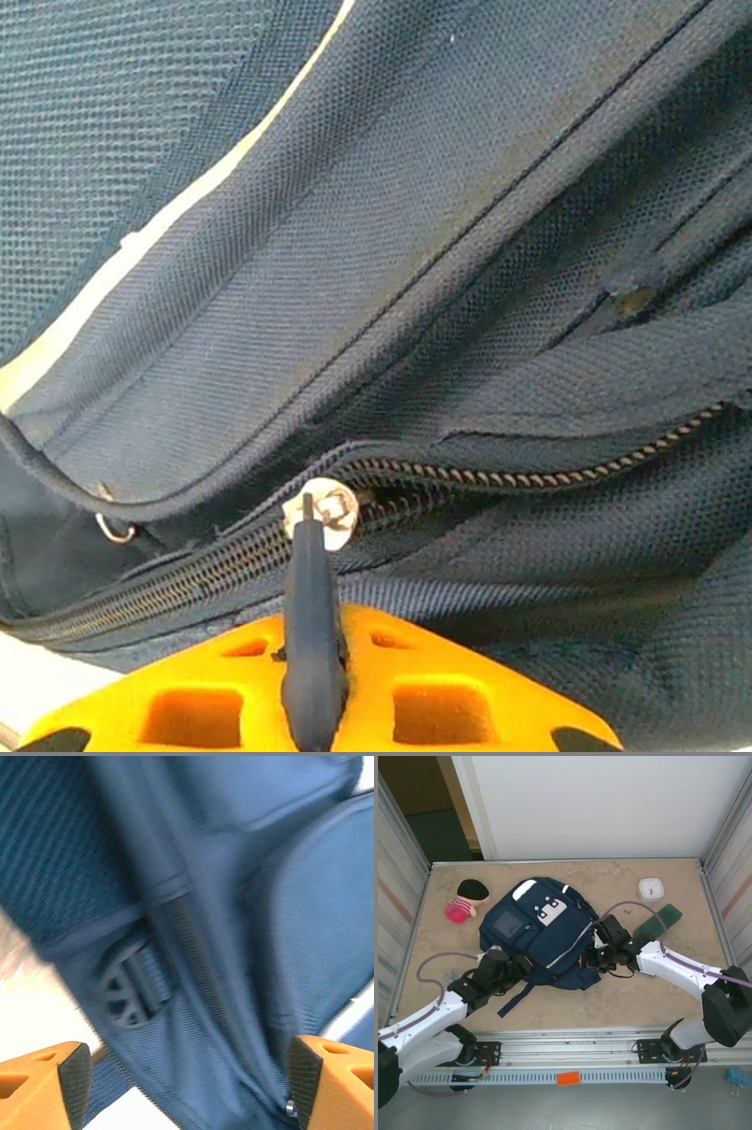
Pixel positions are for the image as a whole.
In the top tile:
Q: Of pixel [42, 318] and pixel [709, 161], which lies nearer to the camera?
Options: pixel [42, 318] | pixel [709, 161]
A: pixel [709, 161]
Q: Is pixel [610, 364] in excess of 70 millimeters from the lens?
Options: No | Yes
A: Yes
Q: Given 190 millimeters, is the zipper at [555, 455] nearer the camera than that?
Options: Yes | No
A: Yes
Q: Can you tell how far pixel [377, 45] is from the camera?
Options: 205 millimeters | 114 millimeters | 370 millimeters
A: 114 millimeters
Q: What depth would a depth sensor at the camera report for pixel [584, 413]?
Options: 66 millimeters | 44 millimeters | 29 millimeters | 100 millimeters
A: 100 millimeters
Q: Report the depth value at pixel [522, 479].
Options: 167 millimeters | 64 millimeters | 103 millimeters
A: 103 millimeters
